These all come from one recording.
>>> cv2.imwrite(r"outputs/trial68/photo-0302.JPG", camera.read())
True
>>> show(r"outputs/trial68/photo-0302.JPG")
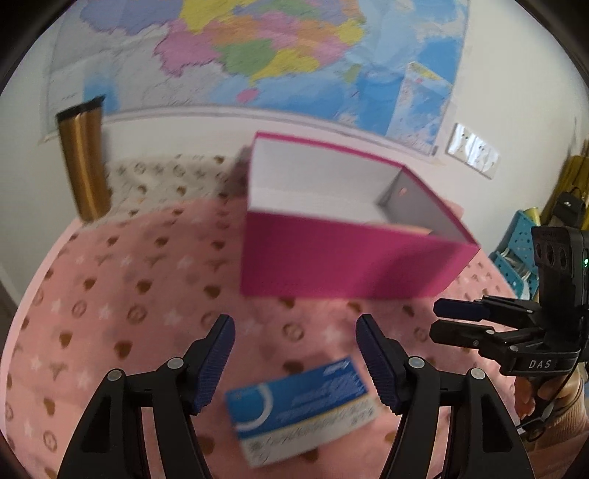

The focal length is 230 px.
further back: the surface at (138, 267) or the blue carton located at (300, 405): the surface at (138, 267)
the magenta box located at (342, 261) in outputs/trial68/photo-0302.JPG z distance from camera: 8.3 inches
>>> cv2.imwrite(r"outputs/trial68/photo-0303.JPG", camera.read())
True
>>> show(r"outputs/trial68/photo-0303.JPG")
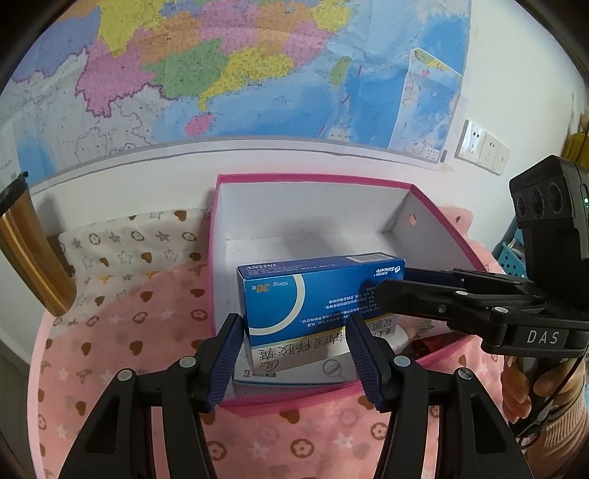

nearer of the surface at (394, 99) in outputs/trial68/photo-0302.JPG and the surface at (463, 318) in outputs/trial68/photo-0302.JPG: the surface at (463, 318) in outputs/trial68/photo-0302.JPG
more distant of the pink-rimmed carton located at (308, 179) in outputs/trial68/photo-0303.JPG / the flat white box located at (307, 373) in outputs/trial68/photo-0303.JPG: the pink-rimmed carton
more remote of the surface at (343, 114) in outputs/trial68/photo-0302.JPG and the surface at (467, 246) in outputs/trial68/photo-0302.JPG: the surface at (343, 114) in outputs/trial68/photo-0302.JPG
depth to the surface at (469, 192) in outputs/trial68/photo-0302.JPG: 19.4 inches
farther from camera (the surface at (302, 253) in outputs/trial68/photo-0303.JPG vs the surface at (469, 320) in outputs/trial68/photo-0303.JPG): the surface at (302, 253) in outputs/trial68/photo-0303.JPG
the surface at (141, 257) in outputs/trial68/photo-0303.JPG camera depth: 11.3 inches
